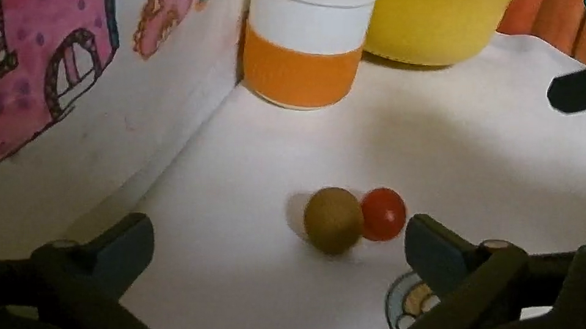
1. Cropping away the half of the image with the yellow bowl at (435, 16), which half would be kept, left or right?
left
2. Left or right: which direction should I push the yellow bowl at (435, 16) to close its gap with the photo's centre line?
left
